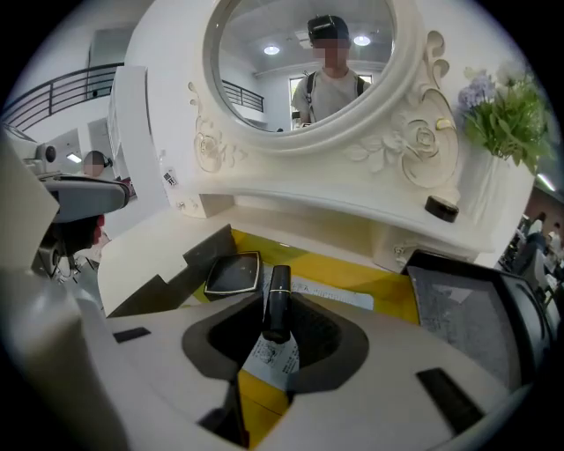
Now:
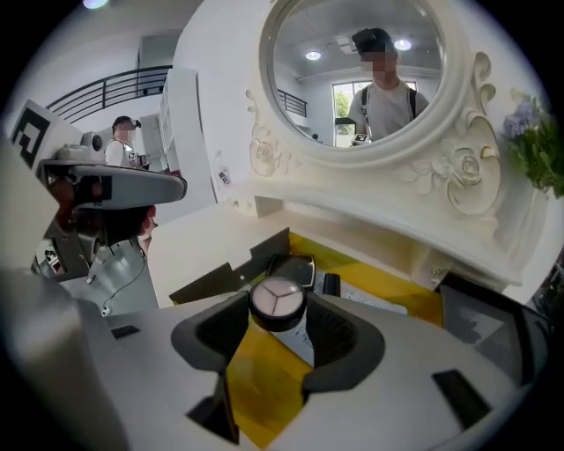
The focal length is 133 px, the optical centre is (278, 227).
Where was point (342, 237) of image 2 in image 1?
[295, 227]
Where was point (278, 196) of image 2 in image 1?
[224, 191]
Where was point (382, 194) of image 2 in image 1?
[332, 176]
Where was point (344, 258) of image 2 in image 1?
[293, 250]
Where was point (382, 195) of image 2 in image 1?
[332, 178]
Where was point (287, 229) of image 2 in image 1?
[228, 226]
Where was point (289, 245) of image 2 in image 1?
[235, 244]
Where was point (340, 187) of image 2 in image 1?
[288, 174]
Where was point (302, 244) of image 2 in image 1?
[246, 241]
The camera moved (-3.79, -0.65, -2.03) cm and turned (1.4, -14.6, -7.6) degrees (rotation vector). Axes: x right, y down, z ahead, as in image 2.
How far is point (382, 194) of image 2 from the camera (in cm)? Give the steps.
Same point in image 1: (332, 176)
Lens distortion: too large to triangulate
Depth by eye ≈ 22.4 cm
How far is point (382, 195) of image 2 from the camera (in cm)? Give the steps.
Same point in image 1: (332, 178)
Lens distortion: too large to triangulate
Depth by eye ≈ 22.4 cm
